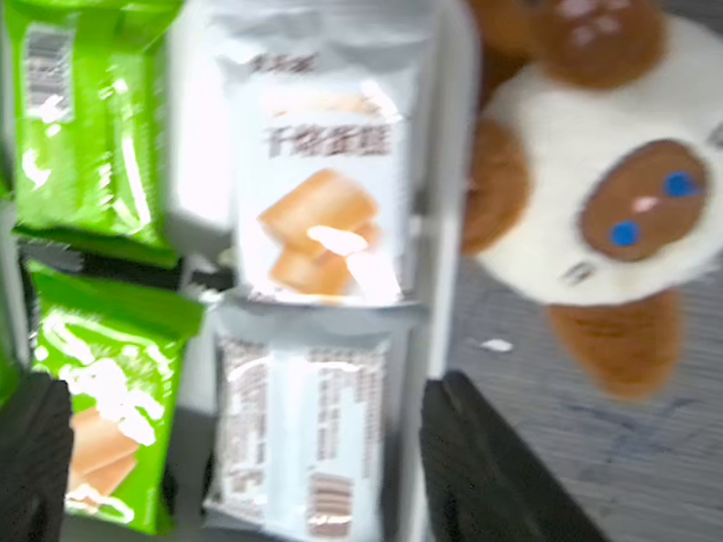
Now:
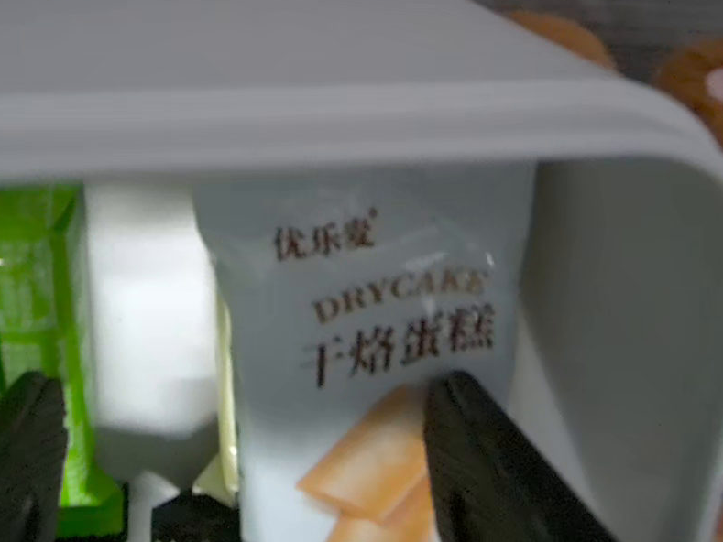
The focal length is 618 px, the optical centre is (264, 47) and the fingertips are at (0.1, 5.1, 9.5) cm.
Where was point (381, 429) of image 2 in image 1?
[313, 193]
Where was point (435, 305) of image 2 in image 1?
[351, 119]
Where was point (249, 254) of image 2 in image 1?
[237, 66]
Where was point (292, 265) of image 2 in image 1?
[259, 76]
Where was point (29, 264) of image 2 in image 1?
[132, 71]
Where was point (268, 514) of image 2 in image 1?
[244, 242]
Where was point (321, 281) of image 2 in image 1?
[277, 89]
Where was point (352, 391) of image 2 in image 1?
[294, 165]
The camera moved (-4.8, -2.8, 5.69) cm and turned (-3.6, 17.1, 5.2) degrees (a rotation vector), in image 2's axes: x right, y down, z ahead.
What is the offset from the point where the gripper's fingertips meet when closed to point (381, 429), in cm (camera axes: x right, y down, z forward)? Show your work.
Match in image 1: (313, 193)
Lens distortion: small
Without the rotation = (313, 193) rotated by (3.6, -17.1, -5.2) degrees = (139, 158)
Disparity in y = 158 − 429 = -271 px
Pixels from centre = 158 − 47 = 111 px
Depth = (focal length × move down − pixels from centre × move ahead) / disparity = (618 × (-2.8) − 111 × 5.69) / (-271) = (-1730.4 − 631.59) / (-271) = -2361.99 / (-271) = 8.7 cm
Right of the camera ≈ 1.7 cm
Down from the camera ≈ 5.0 cm
Offset = (right, down, depth) − fingertips = (1.7, 5.0, 8.7) − (0.1, 5.1, 9.5) = (1.6, -0.1, -0.8) cm
Is that point where the fingertips would close? yes
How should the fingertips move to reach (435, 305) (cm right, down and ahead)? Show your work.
Match in image 1: (351, 119)
Lens distortion: small
Without the rotation = (351, 119) rotated by (3.6, -17.1, -5.2) degrees = (170, 80)
Disparity in x = 170 − 435 = -265 px
Pixels from centre = 170 − 264 = -94 px
Depth = (focal length × move right − pixels from centre × move ahead) / disparity = (618 × (-4.8) − (-94) × 5.69) / (-265) = (-2966.4 − (-534.86)) / (-265) = -2431.54 / (-265) = 9.2 cm
Right of the camera ≈ 2.6 cm
Down from the camera ≈ 3.6 cm
Offset = (right, down, depth) − fingertips = (2.6, 3.6, 9.2) − (0.1, 5.1, 9.5) = (2.5, -1.5, -0.3) cm
Is that point where the fingertips would close? maybe
